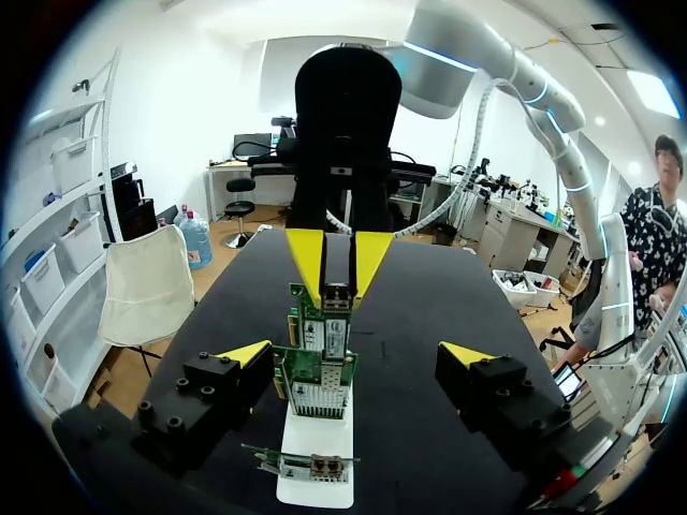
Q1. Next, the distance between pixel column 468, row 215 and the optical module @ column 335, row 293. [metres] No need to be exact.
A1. Around 2.61 metres.

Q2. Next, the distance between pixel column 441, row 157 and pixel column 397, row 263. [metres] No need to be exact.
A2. Around 2.62 metres.

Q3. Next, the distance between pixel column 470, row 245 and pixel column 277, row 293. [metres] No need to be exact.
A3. Around 2.55 metres.

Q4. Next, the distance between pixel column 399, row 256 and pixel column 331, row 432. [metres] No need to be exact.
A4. Around 0.46 metres.

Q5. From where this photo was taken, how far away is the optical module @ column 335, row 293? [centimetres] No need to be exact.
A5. Around 12 centimetres.

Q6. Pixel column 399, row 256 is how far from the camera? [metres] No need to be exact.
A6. Around 0.59 metres.

